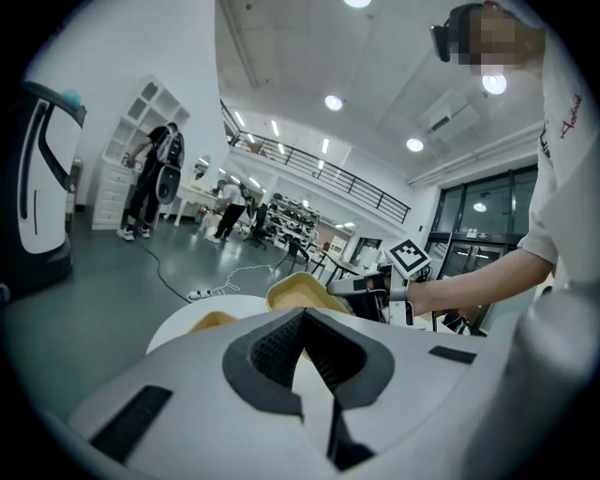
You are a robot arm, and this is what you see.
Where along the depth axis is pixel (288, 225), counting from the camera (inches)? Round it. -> 198 in
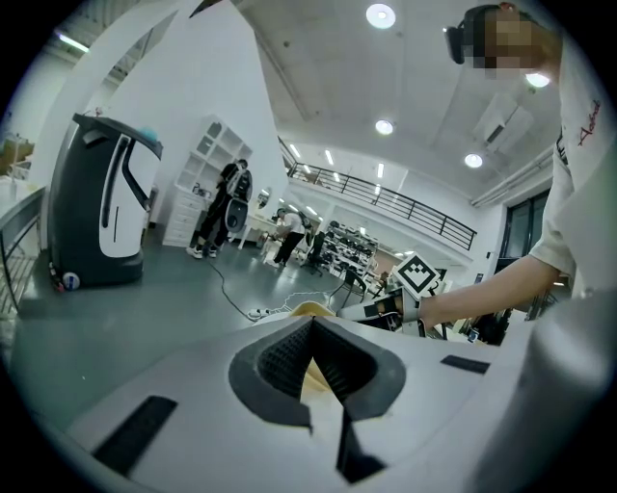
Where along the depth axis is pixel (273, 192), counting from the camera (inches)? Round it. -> 138 in
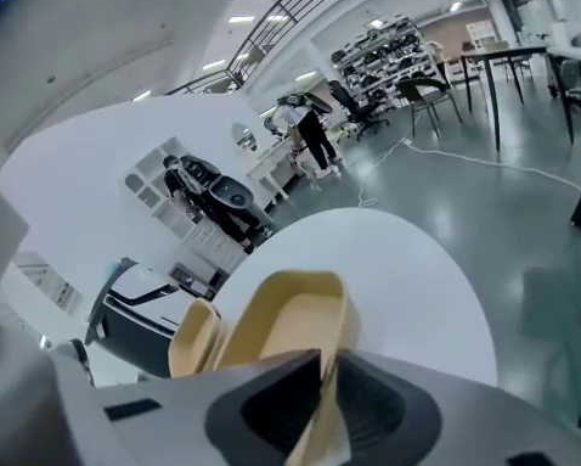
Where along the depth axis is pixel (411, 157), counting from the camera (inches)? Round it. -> 60 in
